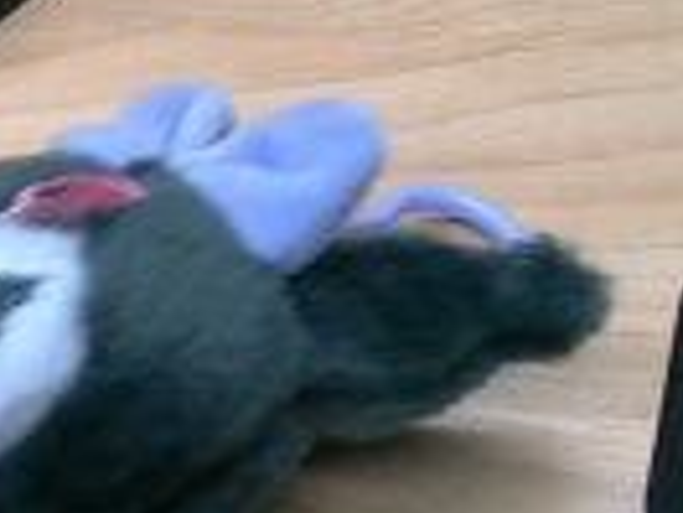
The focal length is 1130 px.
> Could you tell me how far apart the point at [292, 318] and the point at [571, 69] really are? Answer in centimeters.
10.4
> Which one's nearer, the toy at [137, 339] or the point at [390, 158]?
toy at [137, 339]
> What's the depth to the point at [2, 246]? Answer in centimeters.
13.0
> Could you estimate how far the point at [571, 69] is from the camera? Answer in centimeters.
22.3
